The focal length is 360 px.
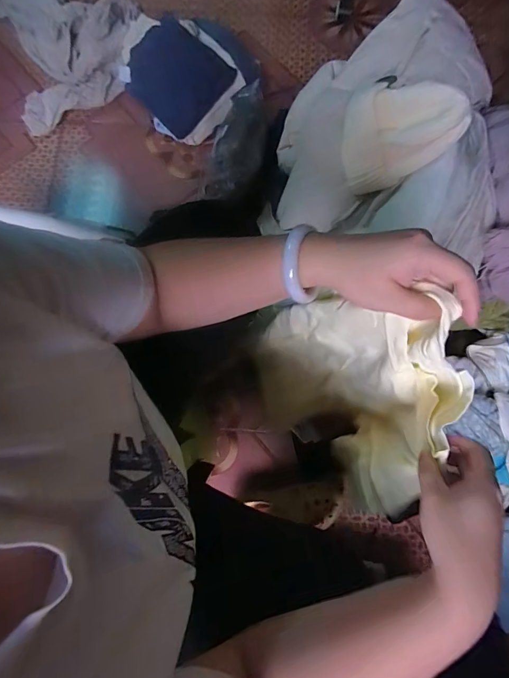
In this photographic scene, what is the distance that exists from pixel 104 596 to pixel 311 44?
4.424ft

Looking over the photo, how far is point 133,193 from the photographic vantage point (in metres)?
0.999

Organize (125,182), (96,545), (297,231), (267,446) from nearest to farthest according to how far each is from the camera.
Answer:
(96,545), (297,231), (267,446), (125,182)

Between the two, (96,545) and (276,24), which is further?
(276,24)

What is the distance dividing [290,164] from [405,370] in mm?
576

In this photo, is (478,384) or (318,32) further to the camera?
(318,32)

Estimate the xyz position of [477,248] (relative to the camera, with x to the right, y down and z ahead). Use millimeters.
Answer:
(407, -167, 618)

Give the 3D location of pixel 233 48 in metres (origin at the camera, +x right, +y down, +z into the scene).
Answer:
(-0.059, -0.882, 1.043)

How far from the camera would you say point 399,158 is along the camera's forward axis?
62.0 centimetres

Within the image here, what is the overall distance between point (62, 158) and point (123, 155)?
17.5 centimetres

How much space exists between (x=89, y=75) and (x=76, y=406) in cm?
118.0

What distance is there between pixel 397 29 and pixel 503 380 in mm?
738

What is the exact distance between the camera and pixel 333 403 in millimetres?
635

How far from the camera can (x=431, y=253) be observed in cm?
23.6

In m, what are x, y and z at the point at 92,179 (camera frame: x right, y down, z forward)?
(-0.456, -0.458, 1.023)

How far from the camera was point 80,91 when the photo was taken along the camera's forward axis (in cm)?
103.1

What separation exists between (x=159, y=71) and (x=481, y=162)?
0.903 m

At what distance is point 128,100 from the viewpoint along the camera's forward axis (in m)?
1.042

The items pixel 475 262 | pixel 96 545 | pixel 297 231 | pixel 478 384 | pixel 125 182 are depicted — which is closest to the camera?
pixel 96 545

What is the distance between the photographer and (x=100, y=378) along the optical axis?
293 millimetres

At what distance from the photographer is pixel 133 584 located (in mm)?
248

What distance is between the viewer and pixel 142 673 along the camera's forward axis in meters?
0.228

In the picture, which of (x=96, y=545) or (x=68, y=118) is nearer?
(x=96, y=545)
